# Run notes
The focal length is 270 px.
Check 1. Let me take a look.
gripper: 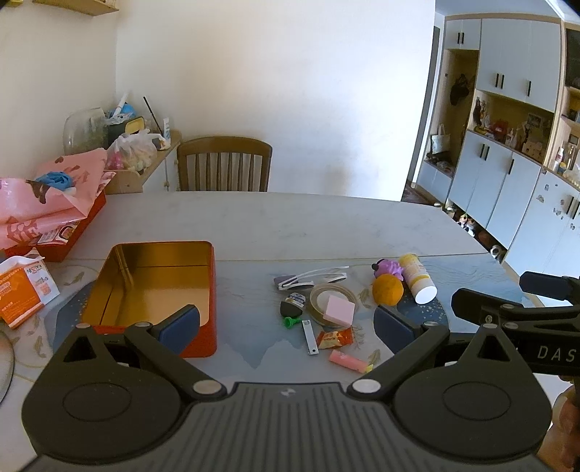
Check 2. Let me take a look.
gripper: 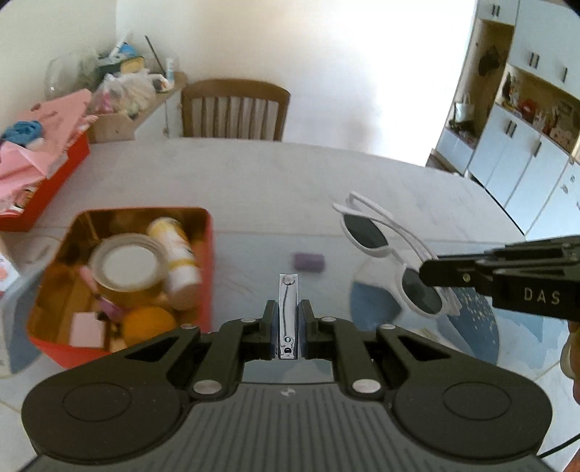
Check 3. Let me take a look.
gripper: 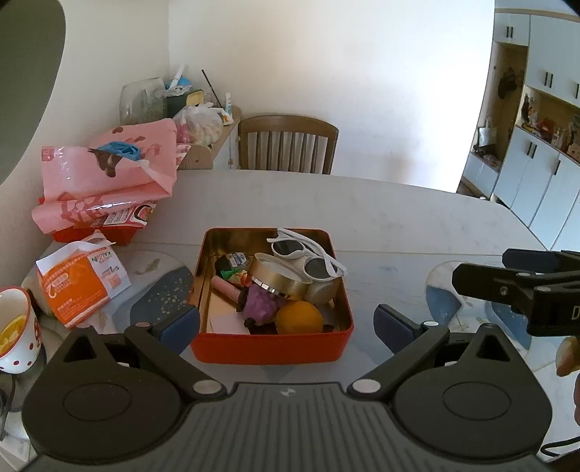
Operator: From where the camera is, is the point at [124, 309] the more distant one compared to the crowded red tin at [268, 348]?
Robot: Yep
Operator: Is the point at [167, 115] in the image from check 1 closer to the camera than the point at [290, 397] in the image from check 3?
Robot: Nope
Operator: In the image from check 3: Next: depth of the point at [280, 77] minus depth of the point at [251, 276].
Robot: 75.9 centimetres
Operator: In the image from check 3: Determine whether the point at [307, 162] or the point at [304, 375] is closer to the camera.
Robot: The point at [304, 375]
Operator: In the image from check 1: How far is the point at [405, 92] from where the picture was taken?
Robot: 120.7 centimetres
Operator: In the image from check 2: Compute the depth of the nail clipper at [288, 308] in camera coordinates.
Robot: 12.7 centimetres
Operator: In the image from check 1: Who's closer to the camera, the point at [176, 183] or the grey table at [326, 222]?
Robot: The grey table at [326, 222]
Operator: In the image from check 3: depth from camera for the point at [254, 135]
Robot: 117.2 centimetres
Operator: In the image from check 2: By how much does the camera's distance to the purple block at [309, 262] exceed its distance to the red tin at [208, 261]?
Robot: 7.7 centimetres
